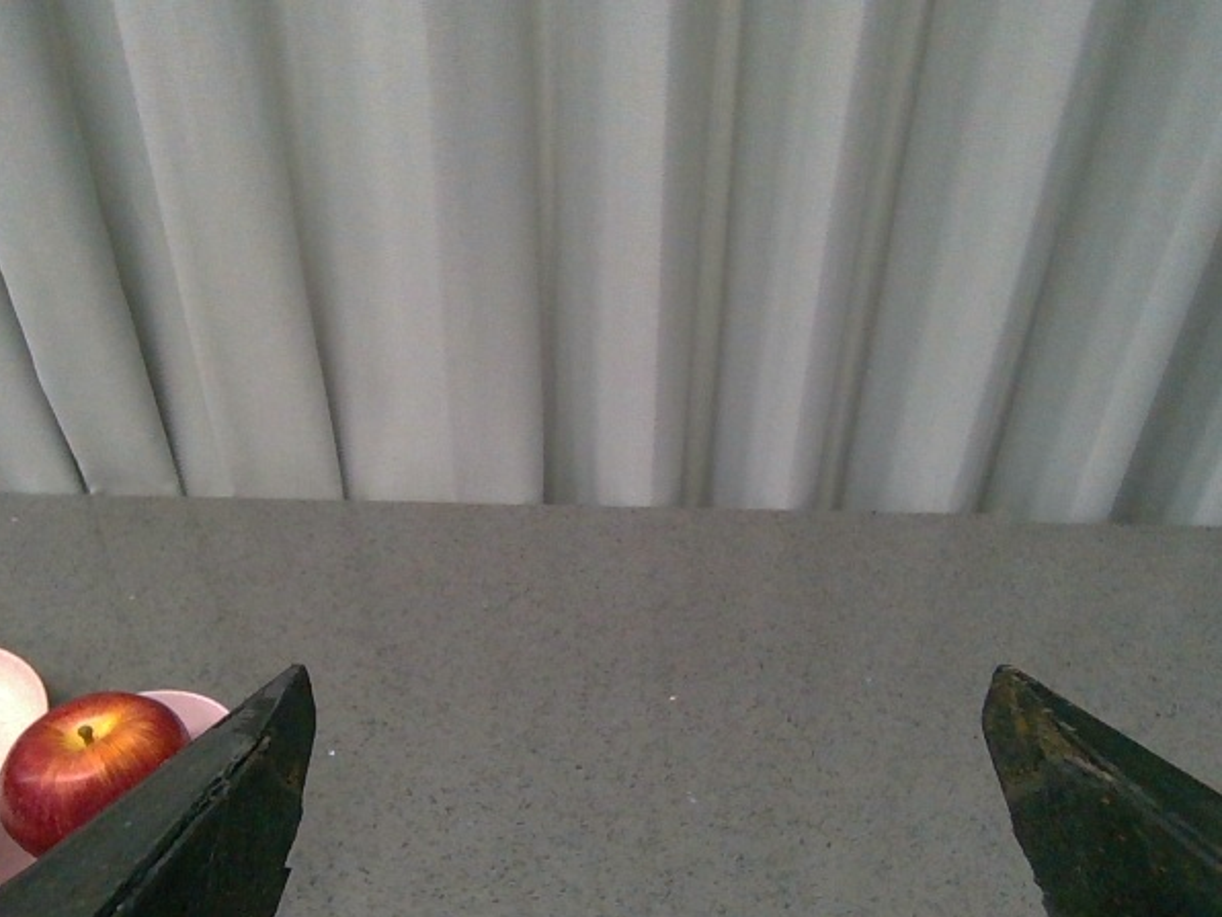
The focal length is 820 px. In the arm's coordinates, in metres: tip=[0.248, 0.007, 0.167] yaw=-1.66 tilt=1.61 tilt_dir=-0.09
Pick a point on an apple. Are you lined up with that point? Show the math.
Apple: at (95, 747)
Spot straight below the gripper: below the picture
Offset right in the picture ≈ -0.218 m
Offset up in the picture ≈ 0.185 m
Picture right, in the arm's axes = (cos(yaw), sin(yaw)) = (cos(-1.66), sin(-1.66)) = (-0.089, -0.996)
Picture up, in the arm's axes = (-sin(yaw), cos(yaw)) = (0.996, -0.089)
Move = offset right * picture right + offset up * picture up = -0.218 * (-0.089, -0.996) + 0.185 * (0.996, -0.089) = (0.204, 0.201) m
Goal = tip + move = (0.248, 0.007) + (0.204, 0.201) = (0.452, 0.208) m
Distance to move = sqrt(0.204^2 + 0.201^2) = 0.286 m
Lined up (within 0.02 m)? 0.286 >= 0.02, so no
